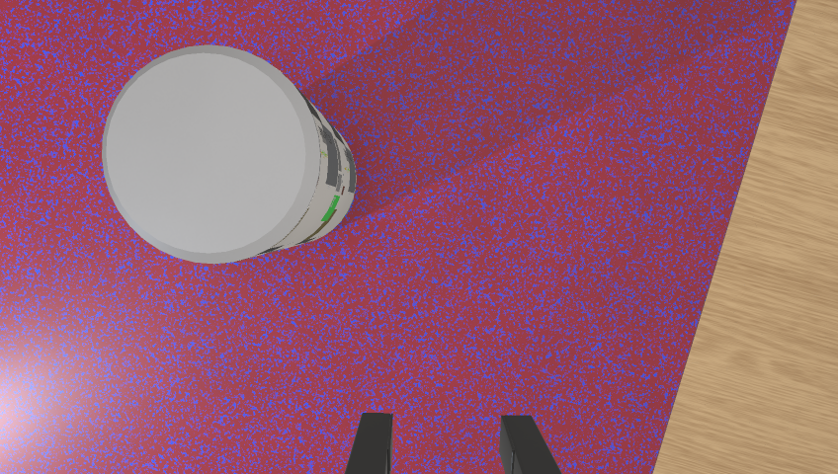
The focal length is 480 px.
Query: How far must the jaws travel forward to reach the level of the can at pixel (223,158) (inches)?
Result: 1.9 inches
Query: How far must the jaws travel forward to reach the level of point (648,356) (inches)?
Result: 5.6 inches
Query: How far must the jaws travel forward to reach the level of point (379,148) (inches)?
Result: 6.3 inches
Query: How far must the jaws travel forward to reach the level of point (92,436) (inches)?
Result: 5.4 inches
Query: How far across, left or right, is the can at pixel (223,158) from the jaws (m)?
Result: 0.072 metres to the left
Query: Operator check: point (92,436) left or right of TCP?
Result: left
